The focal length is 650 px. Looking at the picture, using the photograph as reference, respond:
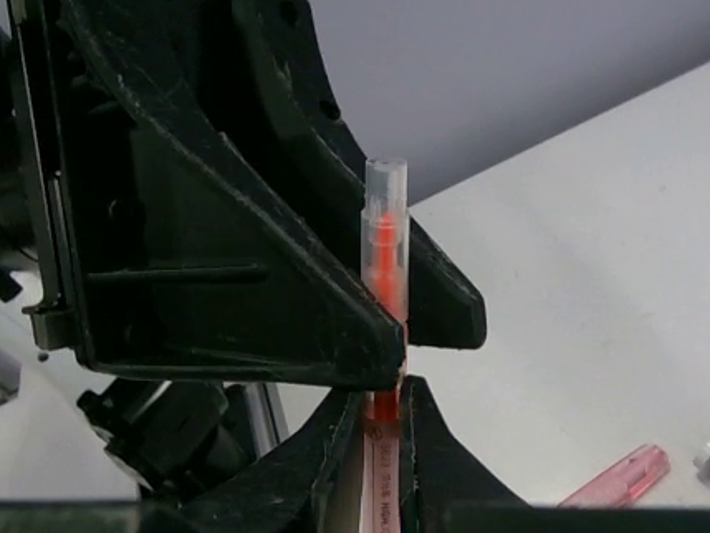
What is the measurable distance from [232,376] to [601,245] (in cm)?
50.2

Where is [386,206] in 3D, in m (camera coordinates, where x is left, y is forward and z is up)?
(-0.006, 0.130, 0.012)

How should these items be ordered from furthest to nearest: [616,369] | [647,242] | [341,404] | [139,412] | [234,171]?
[647,242]
[616,369]
[139,412]
[234,171]
[341,404]

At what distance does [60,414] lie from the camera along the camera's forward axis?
687 mm

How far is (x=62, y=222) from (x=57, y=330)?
2.7cm

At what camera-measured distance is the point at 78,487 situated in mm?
601

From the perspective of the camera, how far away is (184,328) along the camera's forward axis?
161mm

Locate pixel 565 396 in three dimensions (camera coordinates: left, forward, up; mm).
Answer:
(-160, 480, -99)

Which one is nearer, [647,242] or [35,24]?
[35,24]

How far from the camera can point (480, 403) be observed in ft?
1.65

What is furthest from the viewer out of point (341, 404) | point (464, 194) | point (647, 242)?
point (464, 194)

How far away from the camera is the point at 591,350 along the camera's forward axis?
0.50m

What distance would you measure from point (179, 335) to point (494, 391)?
0.39 m

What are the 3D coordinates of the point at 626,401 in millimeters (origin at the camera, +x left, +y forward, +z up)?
(-199, 456, -99)

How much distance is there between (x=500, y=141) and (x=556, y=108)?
3.11 inches

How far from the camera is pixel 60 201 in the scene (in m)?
0.17

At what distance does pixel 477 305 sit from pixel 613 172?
0.56 m

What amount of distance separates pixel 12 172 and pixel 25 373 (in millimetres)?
626

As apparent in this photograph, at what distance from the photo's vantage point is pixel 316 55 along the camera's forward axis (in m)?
0.20

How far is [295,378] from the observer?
0.14 m

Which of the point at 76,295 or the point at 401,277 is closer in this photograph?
the point at 401,277

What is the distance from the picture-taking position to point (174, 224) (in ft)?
0.51

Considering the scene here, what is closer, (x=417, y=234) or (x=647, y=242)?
(x=417, y=234)
